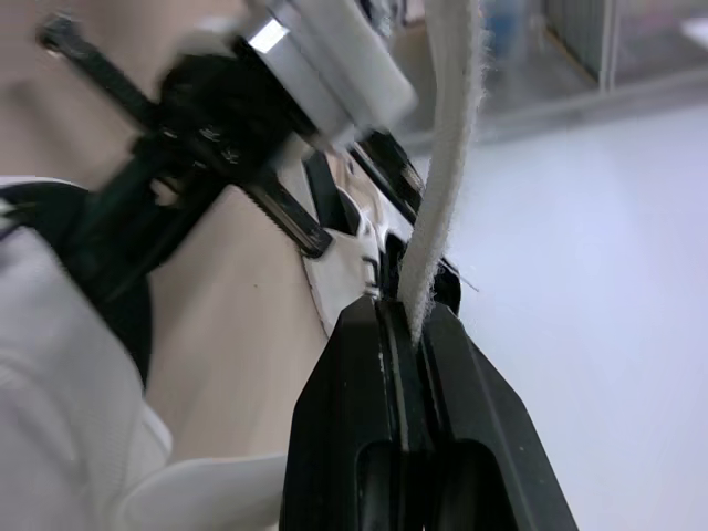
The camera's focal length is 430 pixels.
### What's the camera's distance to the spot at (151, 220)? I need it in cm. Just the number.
15.5

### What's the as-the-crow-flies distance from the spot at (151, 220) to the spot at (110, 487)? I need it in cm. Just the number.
9.9

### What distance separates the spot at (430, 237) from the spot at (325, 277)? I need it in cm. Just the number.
33.6

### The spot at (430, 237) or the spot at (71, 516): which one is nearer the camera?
spot at (430, 237)

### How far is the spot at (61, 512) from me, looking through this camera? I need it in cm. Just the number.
14.1

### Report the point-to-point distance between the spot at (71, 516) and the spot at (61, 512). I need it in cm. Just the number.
0.5

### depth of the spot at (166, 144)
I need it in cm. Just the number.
14.1

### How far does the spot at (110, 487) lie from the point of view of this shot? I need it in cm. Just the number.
15.8

